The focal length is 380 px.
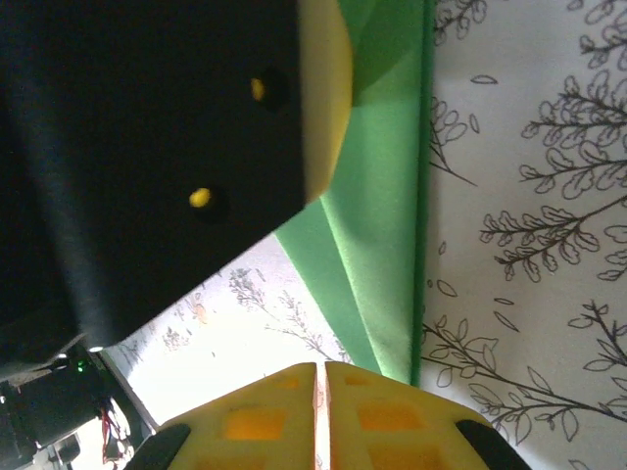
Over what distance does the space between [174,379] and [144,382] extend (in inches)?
2.85

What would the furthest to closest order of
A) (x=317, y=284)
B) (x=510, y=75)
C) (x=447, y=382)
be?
(x=317, y=284) → (x=447, y=382) → (x=510, y=75)

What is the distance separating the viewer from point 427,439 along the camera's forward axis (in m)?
0.058

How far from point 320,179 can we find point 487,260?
0.138 ft

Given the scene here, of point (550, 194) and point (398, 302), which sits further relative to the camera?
point (398, 302)

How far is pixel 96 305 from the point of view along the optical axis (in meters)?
0.046

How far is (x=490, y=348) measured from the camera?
0.084 m

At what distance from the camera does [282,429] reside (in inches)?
2.50

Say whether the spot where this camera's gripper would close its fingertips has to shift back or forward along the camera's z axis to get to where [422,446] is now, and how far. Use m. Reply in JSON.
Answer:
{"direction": "back", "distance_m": 0.035}

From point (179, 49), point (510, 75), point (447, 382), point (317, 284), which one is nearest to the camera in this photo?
point (179, 49)

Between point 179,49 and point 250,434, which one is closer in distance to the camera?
point 179,49

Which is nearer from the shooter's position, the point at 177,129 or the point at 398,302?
the point at 177,129

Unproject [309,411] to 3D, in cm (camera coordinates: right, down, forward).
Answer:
(-0.1, 3.1, 6.7)

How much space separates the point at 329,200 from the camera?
103mm

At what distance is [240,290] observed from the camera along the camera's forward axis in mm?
155

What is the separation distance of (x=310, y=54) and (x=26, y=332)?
0.052 meters

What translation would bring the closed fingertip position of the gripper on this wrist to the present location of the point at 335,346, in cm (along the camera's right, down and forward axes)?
(0.5, 0.0, 2.9)

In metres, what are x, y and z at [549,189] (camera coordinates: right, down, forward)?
(0.042, -0.008, 0.069)

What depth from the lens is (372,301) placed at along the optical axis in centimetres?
10.1

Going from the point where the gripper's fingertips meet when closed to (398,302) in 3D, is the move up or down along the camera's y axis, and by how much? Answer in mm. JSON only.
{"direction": "up", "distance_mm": 19}

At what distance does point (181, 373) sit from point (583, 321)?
21.7 centimetres

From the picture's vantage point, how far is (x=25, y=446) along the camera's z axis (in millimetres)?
338

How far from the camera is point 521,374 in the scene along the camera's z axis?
8.1cm

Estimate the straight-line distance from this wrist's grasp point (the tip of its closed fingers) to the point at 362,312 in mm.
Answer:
22

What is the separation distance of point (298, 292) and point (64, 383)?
0.358 m

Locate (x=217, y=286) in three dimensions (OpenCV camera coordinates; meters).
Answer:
(-0.044, 0.023, 0.170)
